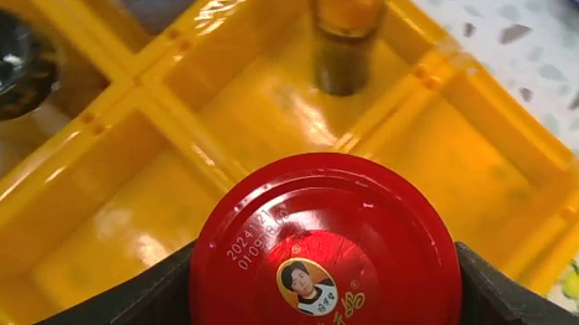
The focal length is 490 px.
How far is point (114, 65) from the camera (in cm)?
28.3
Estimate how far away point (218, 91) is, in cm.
35.8
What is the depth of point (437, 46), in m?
0.304
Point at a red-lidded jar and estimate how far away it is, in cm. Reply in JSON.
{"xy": [325, 297], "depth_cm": 11.2}
